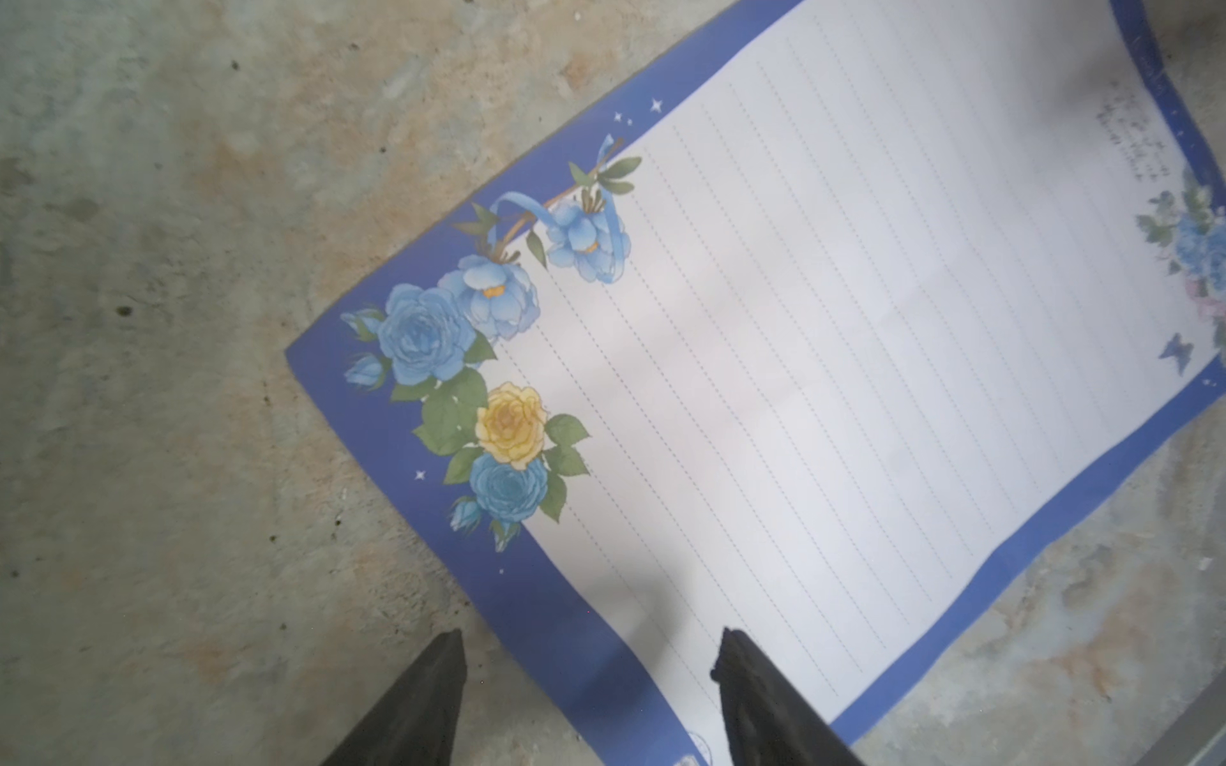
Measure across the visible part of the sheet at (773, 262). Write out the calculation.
Physical span ≈ 17.2 cm
Endpoints: (631, 81), (1016, 574)
Apparent span = √((1016 − 631)² + (574 − 81)²) = 626 px
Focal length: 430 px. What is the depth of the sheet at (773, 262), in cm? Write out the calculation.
Depth = focal length × physical span / apparent span = 430 × 17.2 / 626 = 11.8 cm
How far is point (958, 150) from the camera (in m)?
0.120
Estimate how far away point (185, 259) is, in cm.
9.3
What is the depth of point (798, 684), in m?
0.119
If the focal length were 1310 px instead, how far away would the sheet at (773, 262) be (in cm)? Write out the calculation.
Depth = focal length × physical span / apparent span = 1310 × 17.2 / 626 = 36.0 cm
